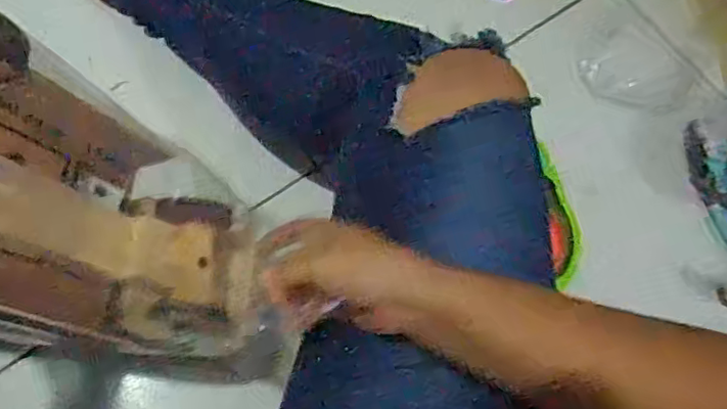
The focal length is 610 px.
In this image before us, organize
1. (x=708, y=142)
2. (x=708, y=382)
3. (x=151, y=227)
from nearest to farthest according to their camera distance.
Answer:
(x=708, y=382)
(x=151, y=227)
(x=708, y=142)

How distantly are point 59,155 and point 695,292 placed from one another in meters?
0.60

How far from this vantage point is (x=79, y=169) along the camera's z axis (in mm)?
358

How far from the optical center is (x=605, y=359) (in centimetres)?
34.4

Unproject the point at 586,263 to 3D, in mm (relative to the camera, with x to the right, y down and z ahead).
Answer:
(233, 67, 737)

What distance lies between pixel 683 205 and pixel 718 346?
0.36 meters

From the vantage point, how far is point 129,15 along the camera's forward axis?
62.7 centimetres

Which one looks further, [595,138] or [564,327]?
[595,138]

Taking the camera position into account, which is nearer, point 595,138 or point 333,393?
point 333,393

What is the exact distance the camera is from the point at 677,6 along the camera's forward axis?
785 millimetres

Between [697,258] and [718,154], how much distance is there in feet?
0.33

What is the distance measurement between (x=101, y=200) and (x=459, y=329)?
229mm

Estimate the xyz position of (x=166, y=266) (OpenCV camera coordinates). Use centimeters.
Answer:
(-12.8, 4.0, 37.4)

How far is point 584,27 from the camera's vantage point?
722 mm

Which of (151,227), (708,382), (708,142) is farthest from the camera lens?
(708,142)

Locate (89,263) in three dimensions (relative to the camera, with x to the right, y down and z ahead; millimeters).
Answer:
(-170, 36, 350)

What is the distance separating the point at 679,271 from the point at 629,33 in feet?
0.83

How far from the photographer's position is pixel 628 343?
34.8 centimetres

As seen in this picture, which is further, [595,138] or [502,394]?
[595,138]

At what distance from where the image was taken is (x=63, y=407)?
50.5 cm

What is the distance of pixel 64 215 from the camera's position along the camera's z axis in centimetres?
34.7

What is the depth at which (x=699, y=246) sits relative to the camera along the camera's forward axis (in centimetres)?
66.5

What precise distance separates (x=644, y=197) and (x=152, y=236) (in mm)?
508
